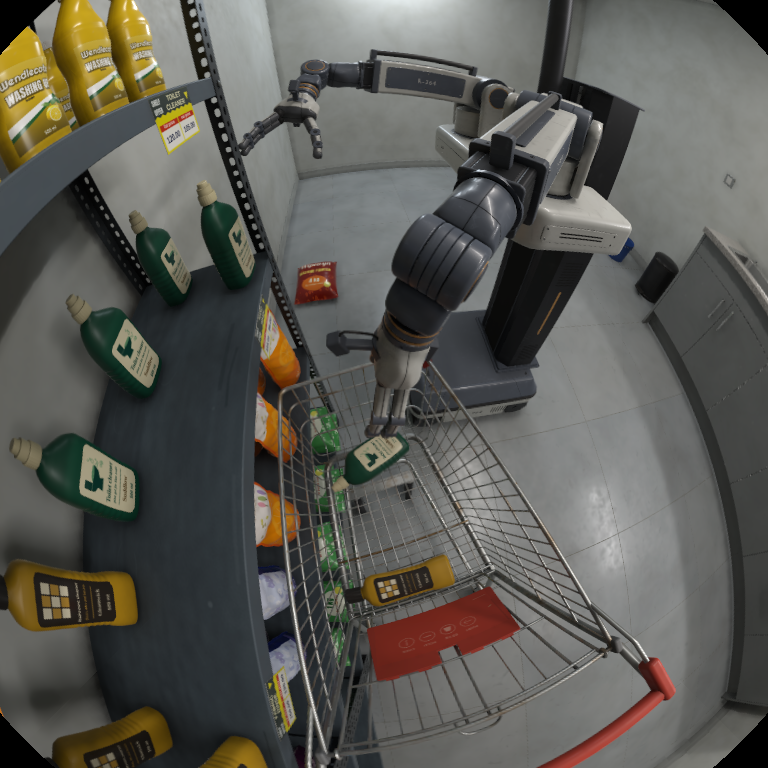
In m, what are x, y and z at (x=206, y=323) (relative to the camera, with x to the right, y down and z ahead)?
(-0.320, -0.109, 0.478)

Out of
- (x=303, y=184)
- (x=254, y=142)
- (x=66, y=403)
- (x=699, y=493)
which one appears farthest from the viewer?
(x=303, y=184)

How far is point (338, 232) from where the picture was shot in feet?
6.951

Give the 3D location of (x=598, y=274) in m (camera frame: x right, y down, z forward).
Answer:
(1.684, -0.860, 1.873)

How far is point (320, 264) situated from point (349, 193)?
1231mm

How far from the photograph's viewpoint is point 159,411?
0.394 metres

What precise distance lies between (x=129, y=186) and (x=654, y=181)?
3.342m

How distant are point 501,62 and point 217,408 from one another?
3729mm

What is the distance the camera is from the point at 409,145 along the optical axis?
2.546m

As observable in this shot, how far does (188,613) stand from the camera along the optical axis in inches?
9.93

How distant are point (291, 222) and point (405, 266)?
2.527m

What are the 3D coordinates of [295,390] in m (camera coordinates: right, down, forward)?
(-0.242, 0.018, 0.809)

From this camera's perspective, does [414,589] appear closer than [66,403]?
No

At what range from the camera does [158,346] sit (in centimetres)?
46.0

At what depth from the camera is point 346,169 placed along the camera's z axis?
8.933 ft

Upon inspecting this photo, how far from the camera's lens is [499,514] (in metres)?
1.138

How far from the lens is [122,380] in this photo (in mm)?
347

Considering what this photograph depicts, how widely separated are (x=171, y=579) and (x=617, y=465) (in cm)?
172.8

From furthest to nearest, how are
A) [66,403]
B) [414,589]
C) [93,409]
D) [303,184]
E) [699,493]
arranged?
[303,184], [699,493], [414,589], [93,409], [66,403]

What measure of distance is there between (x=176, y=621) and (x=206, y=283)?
1.975 feet

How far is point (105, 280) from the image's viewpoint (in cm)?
42.7

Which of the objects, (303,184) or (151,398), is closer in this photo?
(151,398)

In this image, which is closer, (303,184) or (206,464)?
(206,464)
